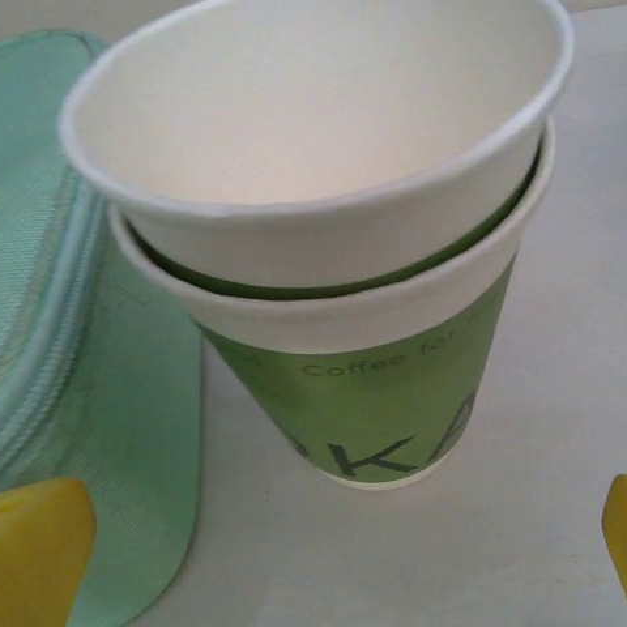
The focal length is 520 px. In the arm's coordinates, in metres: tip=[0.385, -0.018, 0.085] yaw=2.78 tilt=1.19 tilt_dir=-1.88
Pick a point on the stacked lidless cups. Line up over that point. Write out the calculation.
Stacked lidless cups: at (352, 301)
Going straight down, the gripper lands at: (379, 600)
Gap right in the image ~ 0.006 m, ignoring height (the point only appears left of the landing spot because of the viewpoint)
Gap up in the image ~ 0.014 m
Image right, in the arm's axes = (cos(yaw), sin(yaw)) = (cos(2.78), sin(2.78)) = (-0.935, 0.354)
Image up, in the arm's axes = (-sin(yaw), cos(yaw)) = (-0.354, -0.935)
Move = gap right * image right + gap up * image up = 0.006 * (-0.935, 0.354) + 0.014 * (-0.354, -0.935) = (-0.011, -0.011) m
New position = tip + move = (0.385, -0.018) + (-0.011, -0.011) = (0.374, -0.029) m
Distance to move = sqrt((-0.011)**2 + (-0.011)**2) = 0.016 m
Lined up before the move (within 0.02 m)? 0.016 < 0.02, so yes
